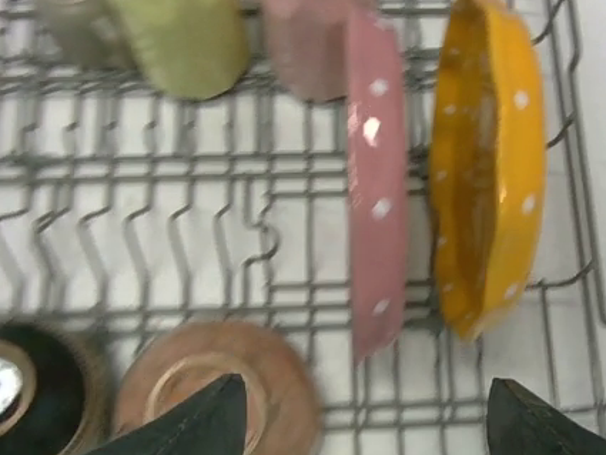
Going sideways, which direction moves the gripper away from the pale yellow mug seen at column 177, row 26: right or left?
Answer: Right.
Judging by the picture, is the dark brown bowl seen at column 6, row 397 right of the gripper or left of it?
Answer: Left.
Which vertical direction in the frame gets the pale yellow mug seen at column 177, row 26 over to the dark brown bowl seen at column 6, row 397?
Answer: Down.
If the gripper moves 7 in straight forward, do its fingertips overshoot the position level with the dark brown bowl seen at column 6, row 397?
Answer: Yes.
